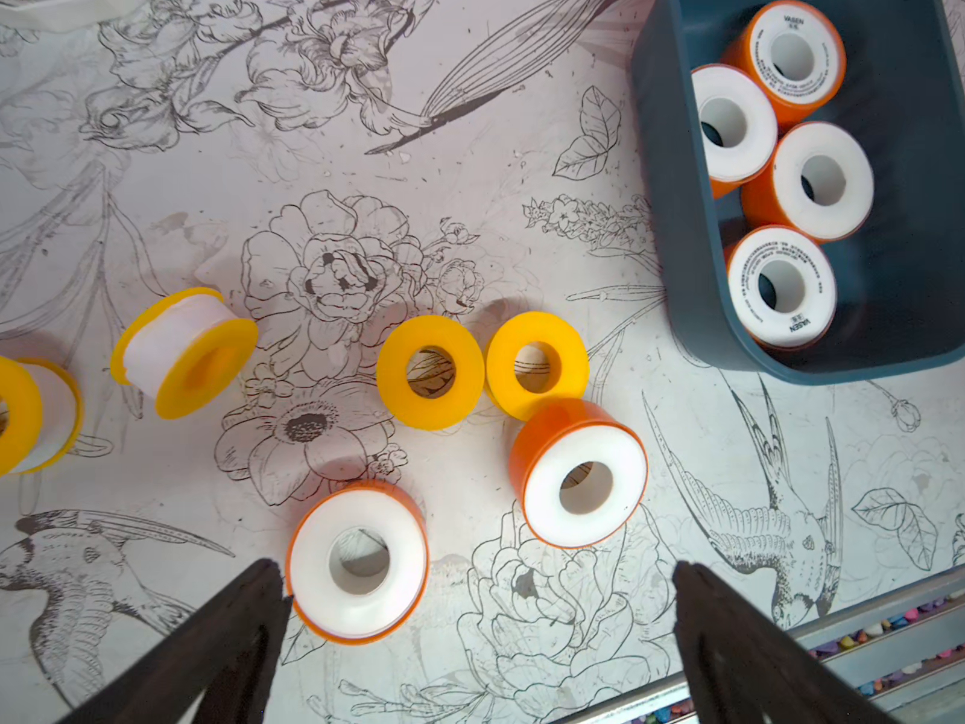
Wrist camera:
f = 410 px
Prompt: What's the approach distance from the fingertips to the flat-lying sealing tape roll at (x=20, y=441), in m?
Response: Approximately 0.094 m.

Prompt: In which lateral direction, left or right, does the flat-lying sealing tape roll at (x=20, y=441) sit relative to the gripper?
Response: Left.

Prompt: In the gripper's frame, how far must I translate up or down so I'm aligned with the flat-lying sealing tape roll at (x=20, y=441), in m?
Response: 0.034 m down.

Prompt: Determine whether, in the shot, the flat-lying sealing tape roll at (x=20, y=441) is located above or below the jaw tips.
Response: Above.

